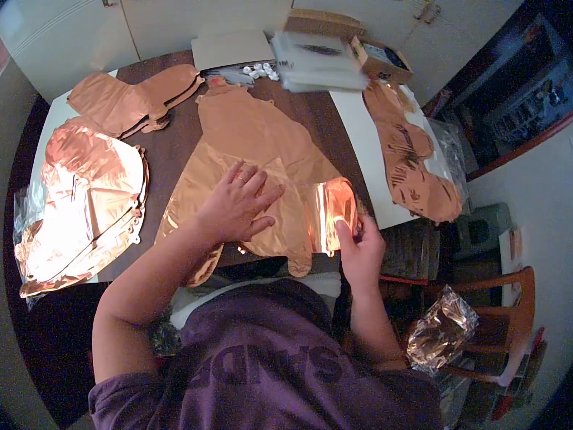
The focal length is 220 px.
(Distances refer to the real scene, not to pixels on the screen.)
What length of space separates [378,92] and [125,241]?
2.279 feet

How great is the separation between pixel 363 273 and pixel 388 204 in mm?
198

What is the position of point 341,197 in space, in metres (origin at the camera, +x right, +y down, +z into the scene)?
(0.095, -0.030, 0.373)

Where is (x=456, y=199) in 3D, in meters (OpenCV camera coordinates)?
(0.476, -0.039, 0.477)

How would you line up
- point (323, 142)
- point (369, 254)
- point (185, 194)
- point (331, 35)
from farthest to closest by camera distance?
1. point (331, 35)
2. point (323, 142)
3. point (185, 194)
4. point (369, 254)

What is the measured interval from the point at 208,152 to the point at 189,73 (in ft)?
0.79

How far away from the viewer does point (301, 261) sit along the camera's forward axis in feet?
1.23

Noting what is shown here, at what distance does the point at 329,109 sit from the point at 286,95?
104 mm

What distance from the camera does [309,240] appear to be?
0.39 metres

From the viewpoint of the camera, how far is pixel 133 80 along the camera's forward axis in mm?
382

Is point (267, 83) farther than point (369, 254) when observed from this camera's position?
Yes

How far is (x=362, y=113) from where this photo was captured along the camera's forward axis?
18.95 inches

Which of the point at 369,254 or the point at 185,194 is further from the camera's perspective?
the point at 185,194

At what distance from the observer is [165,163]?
1.173 ft

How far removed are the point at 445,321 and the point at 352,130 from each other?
81.8cm

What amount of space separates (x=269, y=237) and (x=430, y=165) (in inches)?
18.42

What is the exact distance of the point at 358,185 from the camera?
43.3 centimetres

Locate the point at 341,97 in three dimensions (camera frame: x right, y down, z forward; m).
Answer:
(0.141, -0.289, 0.479)

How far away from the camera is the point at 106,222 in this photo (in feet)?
0.99

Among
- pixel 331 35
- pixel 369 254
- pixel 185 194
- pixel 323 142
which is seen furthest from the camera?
pixel 331 35

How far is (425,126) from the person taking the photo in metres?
0.53

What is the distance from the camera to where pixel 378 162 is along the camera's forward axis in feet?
1.50
